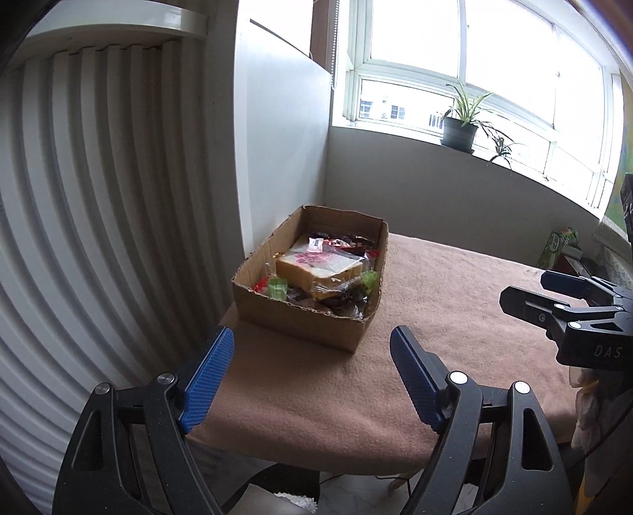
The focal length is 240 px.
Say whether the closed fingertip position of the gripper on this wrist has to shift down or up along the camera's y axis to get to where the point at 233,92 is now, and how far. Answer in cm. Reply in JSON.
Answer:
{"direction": "up", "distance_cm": 22.4}

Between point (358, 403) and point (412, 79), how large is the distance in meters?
1.653

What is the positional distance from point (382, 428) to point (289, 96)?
524 millimetres

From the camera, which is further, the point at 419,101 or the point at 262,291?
the point at 419,101

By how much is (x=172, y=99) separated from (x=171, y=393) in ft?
1.102

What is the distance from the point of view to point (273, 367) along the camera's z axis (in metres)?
0.250

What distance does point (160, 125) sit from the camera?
0.250 metres

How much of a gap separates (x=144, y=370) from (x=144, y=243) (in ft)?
0.693

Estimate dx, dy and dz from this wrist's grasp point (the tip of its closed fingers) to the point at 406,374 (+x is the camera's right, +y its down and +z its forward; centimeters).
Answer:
(3.8, 1.0, -4.5)

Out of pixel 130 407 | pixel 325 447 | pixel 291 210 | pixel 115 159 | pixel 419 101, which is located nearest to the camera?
pixel 130 407

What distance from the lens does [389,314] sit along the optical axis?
0.322 m

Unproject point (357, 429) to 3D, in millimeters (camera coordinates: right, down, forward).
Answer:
(44, 160, 192)

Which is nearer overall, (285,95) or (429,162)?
(285,95)

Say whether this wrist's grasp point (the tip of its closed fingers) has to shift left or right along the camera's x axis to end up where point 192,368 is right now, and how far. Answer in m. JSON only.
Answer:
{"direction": "left", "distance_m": 0.043}

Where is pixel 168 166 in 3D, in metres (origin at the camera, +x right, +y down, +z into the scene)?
(-0.207, -0.139, 0.286)

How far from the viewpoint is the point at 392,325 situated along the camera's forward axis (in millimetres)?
305

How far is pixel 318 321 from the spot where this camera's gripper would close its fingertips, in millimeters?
120

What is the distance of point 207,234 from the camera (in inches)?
13.38

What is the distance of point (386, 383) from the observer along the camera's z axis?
236 millimetres

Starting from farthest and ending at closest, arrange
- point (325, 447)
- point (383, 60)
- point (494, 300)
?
point (383, 60) > point (494, 300) > point (325, 447)

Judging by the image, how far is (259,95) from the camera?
27.8 centimetres

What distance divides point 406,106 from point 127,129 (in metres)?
1.586

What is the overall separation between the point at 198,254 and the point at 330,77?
72.6 centimetres

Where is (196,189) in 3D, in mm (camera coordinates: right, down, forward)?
(-161, -101, 299)

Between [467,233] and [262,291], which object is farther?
[467,233]

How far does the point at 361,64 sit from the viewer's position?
1.111 metres

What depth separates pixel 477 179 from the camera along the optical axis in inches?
28.90
